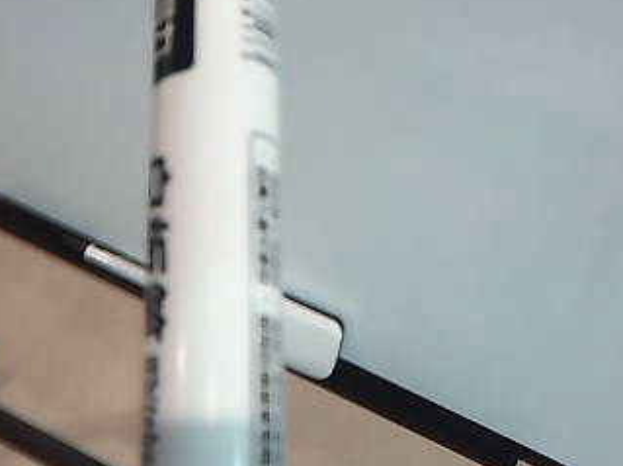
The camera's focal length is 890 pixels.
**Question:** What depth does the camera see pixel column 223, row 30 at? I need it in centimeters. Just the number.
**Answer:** 10.6

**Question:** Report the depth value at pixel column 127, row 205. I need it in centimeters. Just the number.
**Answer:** 85.6

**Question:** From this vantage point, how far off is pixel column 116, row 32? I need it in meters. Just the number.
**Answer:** 0.761

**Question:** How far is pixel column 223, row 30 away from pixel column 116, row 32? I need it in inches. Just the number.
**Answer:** 27.1

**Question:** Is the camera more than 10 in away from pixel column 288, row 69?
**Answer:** yes

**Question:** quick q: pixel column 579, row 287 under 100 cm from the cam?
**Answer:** yes

